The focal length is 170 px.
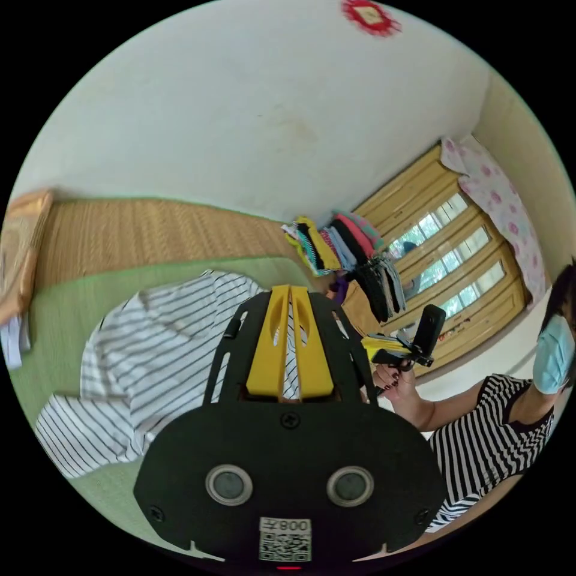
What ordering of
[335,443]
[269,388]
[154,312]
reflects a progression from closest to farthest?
1. [335,443]
2. [269,388]
3. [154,312]

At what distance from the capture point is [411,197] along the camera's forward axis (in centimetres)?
104.9

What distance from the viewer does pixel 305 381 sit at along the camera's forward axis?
0.065 meters

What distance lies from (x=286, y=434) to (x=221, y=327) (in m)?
0.375

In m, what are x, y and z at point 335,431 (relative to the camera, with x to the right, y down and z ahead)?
(0.014, 0.045, 0.043)

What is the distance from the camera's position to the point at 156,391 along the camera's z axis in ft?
0.676

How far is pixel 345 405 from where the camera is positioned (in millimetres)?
50

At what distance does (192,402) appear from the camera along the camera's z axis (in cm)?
24.7

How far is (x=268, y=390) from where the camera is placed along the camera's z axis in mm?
61

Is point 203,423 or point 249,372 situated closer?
point 203,423

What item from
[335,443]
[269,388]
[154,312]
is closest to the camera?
[335,443]

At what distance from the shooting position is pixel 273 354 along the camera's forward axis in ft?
0.248

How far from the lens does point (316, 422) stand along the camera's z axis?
0.150 feet

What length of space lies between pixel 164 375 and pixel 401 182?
180.0 cm

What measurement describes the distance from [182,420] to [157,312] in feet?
1.070

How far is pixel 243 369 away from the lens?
2.66 inches

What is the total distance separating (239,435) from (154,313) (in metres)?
0.343

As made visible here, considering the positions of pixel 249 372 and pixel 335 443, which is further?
pixel 249 372

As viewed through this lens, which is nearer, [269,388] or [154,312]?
[269,388]

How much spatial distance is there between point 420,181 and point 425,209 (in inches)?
9.85

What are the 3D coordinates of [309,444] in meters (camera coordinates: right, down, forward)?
(0.006, 0.047, 0.040)

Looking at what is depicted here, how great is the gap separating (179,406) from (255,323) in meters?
0.293

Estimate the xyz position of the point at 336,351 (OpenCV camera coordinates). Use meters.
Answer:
(0.022, 0.028, 0.076)
